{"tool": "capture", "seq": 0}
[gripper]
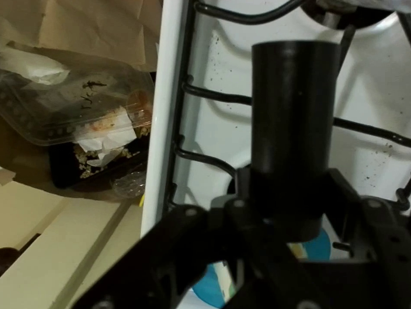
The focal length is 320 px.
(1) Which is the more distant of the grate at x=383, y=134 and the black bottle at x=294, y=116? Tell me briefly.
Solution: The grate, I'd say.
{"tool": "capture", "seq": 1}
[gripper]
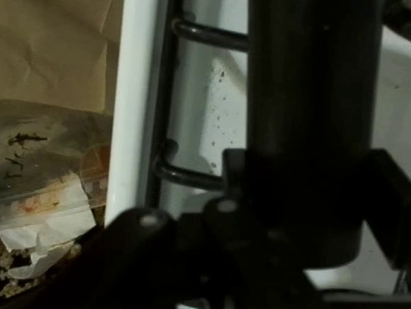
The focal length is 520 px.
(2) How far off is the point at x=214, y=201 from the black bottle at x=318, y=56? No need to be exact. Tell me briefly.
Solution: I get 5cm.
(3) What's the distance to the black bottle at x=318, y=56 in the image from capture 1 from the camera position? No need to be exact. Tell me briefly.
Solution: Close to 13cm.
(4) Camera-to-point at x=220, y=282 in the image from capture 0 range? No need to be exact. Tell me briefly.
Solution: Approximately 25cm.
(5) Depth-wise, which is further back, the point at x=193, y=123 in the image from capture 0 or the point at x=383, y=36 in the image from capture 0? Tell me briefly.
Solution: Probably the point at x=193, y=123 in the image from capture 0.
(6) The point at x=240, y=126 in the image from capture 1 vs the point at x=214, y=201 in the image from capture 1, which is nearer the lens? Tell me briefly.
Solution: It's the point at x=214, y=201 in the image from capture 1.
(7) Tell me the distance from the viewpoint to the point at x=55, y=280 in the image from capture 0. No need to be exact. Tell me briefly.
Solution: 46cm or so.
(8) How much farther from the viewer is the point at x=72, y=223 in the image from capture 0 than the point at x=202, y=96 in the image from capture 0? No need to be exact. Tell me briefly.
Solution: by 31cm
